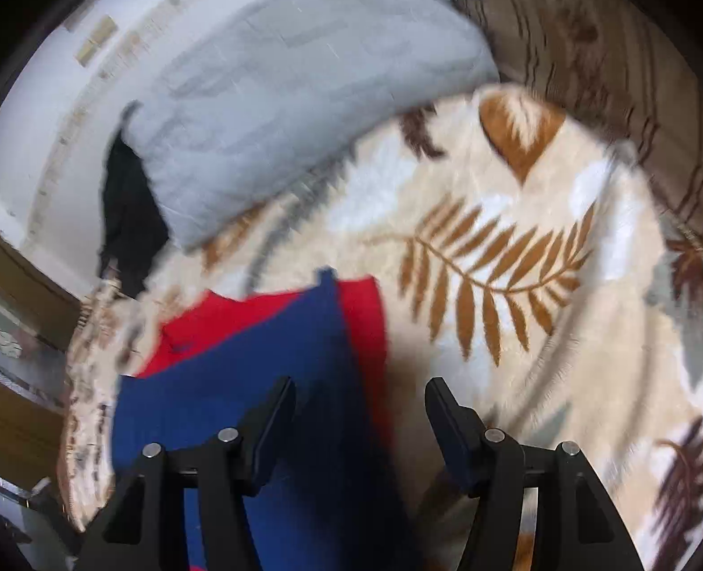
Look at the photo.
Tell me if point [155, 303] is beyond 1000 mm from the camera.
No.
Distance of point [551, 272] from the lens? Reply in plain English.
It's 149 mm away.
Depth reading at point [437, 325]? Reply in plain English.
Close to 173 mm.
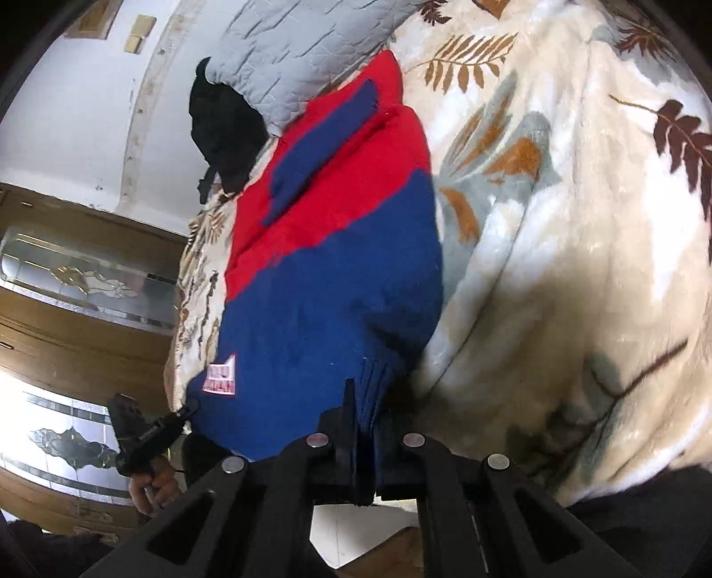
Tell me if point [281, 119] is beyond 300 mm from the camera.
Yes.
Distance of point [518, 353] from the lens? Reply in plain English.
It's 104 mm away.
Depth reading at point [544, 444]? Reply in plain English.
Close to 85 mm.
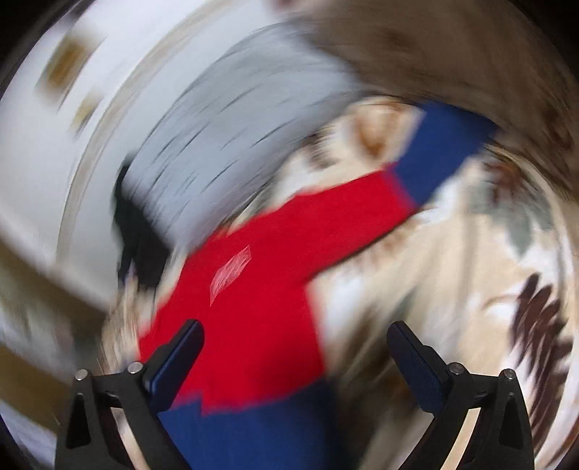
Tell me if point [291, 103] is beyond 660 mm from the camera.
No.
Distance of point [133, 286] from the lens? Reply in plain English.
It's 639 mm away.
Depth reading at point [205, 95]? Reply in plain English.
Close to 384 mm.
